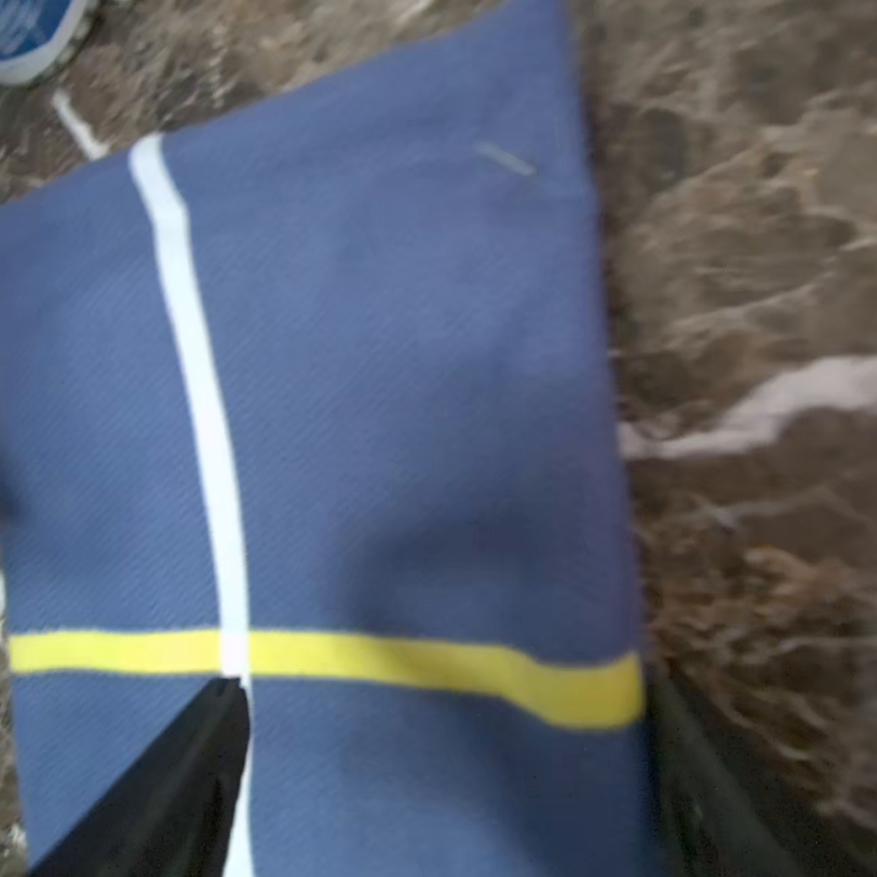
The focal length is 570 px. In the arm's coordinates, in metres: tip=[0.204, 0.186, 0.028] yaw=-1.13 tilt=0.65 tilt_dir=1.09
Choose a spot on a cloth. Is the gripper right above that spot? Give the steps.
Cloth: at (289, 313)
Spot straight below the gripper: (471, 676)
Offset right in the image ≈ -0.041 m
Offset up in the image ≈ 0.067 m
Image right, in the arm's axes = (cos(yaw), sin(yaw)) = (cos(-1.13), sin(-1.13)) = (0.427, -0.904)
Image up, in the arm's axes = (-sin(yaw), cos(yaw)) = (0.904, 0.427)
Move = offset right × image right + offset up × image up = -0.041 × (0.427, -0.904) + 0.067 × (0.904, 0.427) = (0.043, 0.066) m
New position = tip + move = (0.204, 0.186) + (0.043, 0.066) = (0.247, 0.252) m
Distance to move = √(0.043² + 0.066²) = 0.079 m
Lined up (within 0.02 m)? 0.079 ≥ 0.02, so no
